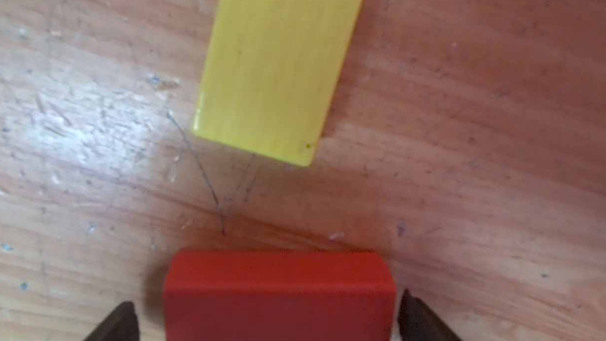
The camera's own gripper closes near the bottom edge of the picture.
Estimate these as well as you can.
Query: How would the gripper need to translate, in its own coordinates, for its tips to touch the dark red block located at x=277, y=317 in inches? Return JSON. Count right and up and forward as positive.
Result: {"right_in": 0.0, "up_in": 0.3, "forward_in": -0.2}
